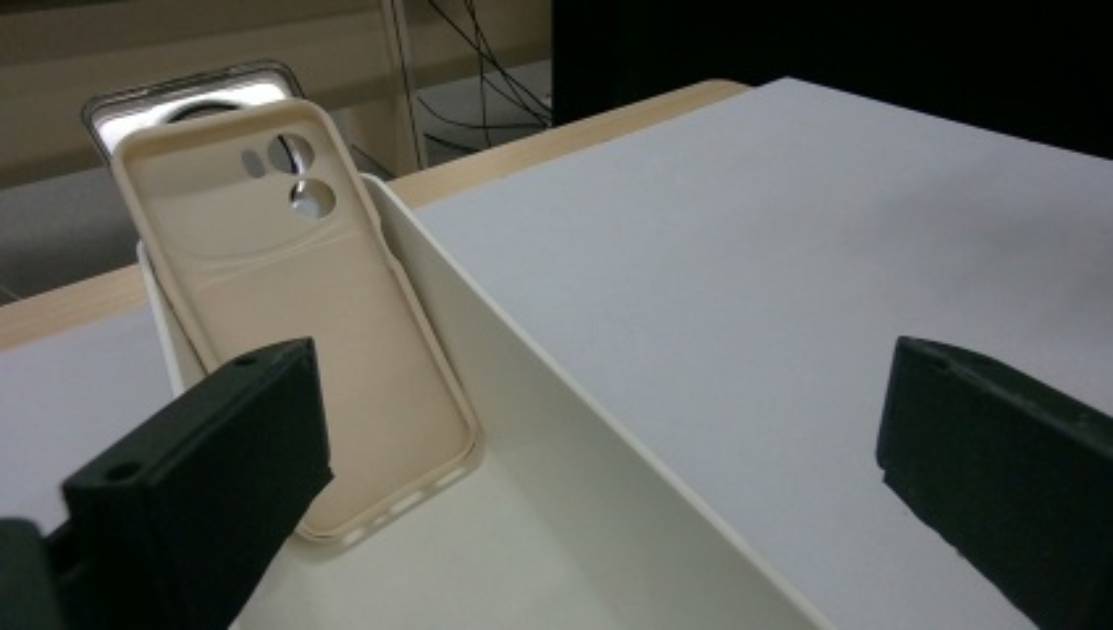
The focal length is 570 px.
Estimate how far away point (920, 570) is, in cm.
21.1
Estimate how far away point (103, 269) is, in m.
1.596
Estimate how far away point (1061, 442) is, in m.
0.064
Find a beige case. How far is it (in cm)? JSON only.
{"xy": [242, 187], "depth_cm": 22.8}
